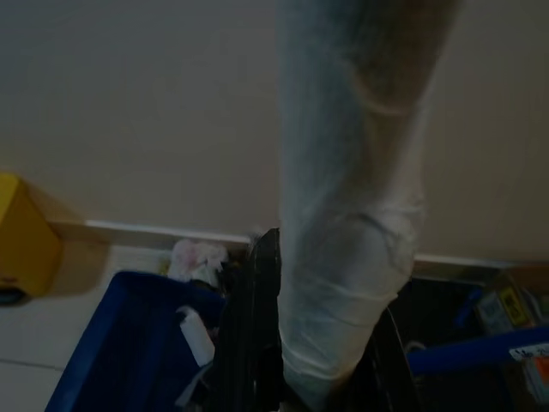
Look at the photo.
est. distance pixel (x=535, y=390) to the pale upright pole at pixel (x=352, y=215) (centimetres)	88.2
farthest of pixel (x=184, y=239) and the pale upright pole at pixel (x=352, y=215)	pixel (x=184, y=239)
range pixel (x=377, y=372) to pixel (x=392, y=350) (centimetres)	0.5
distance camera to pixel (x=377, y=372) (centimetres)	6.1
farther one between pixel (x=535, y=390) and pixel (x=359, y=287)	pixel (x=535, y=390)
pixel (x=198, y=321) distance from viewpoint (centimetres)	58.8
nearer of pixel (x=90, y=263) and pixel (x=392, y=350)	pixel (x=392, y=350)
